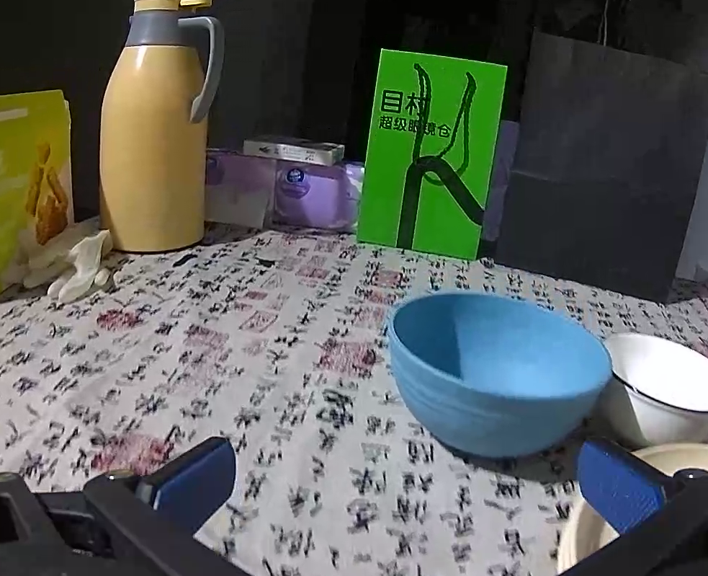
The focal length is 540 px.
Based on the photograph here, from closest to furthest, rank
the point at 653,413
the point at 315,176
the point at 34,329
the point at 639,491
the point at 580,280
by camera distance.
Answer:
the point at 639,491 → the point at 653,413 → the point at 34,329 → the point at 580,280 → the point at 315,176

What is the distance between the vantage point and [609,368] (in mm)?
308

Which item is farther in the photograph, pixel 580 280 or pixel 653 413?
pixel 580 280

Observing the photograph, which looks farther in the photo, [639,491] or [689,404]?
[689,404]

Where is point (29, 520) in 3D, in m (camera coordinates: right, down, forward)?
(-0.056, 0.038, 0.073)

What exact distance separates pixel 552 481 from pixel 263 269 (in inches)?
16.18

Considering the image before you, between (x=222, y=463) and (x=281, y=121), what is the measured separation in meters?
3.42

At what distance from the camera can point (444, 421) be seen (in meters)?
0.30

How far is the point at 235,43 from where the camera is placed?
2.69 m

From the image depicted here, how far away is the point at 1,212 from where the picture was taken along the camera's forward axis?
0.47m

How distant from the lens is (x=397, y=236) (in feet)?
2.45

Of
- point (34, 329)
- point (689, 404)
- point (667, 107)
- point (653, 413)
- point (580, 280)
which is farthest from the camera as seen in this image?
point (580, 280)

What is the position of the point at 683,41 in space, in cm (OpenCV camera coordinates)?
(138.4, -108.9, 182.2)

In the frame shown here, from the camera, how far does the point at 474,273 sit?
0.67 m

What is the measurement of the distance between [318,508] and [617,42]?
10.865 ft

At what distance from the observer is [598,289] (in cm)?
68.0

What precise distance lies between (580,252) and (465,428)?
1.551ft

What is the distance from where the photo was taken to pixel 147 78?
0.56 meters

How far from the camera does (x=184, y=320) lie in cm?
46.9

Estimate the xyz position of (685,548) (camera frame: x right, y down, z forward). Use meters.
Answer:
(0.051, 0.041, 0.065)

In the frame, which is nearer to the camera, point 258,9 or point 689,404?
point 689,404

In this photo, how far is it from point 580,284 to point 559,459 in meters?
0.41

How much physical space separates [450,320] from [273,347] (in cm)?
14.9
